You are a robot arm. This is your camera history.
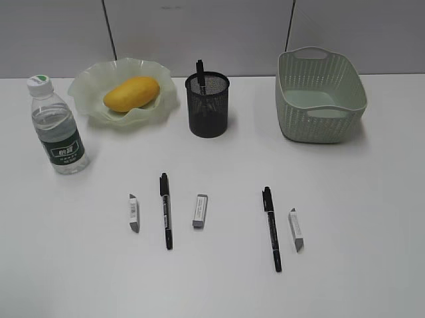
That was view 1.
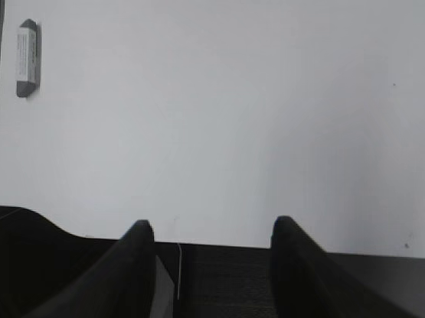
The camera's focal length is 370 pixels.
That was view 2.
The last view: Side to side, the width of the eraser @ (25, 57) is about 20mm.
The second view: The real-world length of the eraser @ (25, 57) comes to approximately 63mm.
